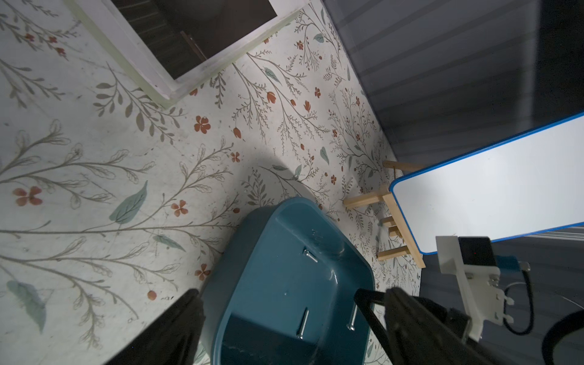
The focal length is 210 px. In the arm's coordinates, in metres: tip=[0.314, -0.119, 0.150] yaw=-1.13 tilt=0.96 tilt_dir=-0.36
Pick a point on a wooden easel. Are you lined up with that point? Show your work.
Wooden easel: at (394, 222)
Spot straight below the gripper: (187, 256)
Offset right in the picture ≈ 0.337 m
Offset up in the picture ≈ 0.018 m
Picture right, in the arm's axes = (cos(yaw), sin(yaw)) = (cos(-1.13), sin(-1.13)) = (0.427, -0.904)
Picture up, in the arm's axes = (-sin(yaw), cos(yaw)) = (0.904, 0.427)
Move = offset right × picture right + offset up × picture up = 0.337 × (0.427, -0.904) + 0.018 × (0.904, 0.427) = (0.160, -0.297) m
New position = tip + move = (0.314, -0.119) + (0.160, -0.297) = (0.474, -0.416) m
Length of the move = √(0.160² + (-0.297)²) = 0.337 m
Lined up (within 0.02 m)? 0.337 ≥ 0.02, so no
